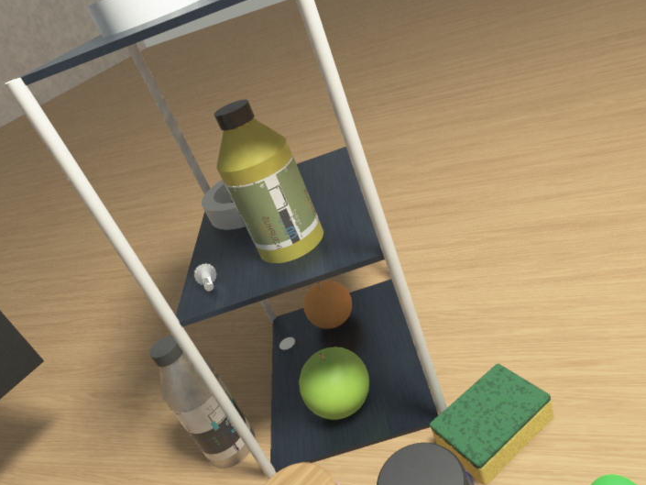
<question>Estimate how far the bolt @ (x=205, y=276) lies from the bottle @ (x=266, y=185) in the physical scene. No need to be exact.</question>
<answer>10 cm.</answer>
<question>Find the depth of the bolt @ (x=205, y=276). No need to be exact.</question>
<answer>46 cm.</answer>
<question>Estimate the distance from the camera to the sponge @ (x=493, y=422). No need to be exact.</question>
<answer>47 cm.</answer>
<question>What's the straight distance from point (x=363, y=133) over to point (x=308, y=87)? No need to be exact.</question>
<answer>63 cm.</answer>
<question>Out of point (x=22, y=385) and the bottle @ (x=266, y=185), which is closer in?</question>
<answer>The bottle @ (x=266, y=185).</answer>
<question>Depth check: is point (x=323, y=303) in front of point (x=140, y=268) from the camera's point of view? True or false?</question>
<answer>False.</answer>
<question>Length of the straight line joining point (x=323, y=303) and the sponge @ (x=493, y=422)? No need to be exact.</question>
<answer>26 cm.</answer>
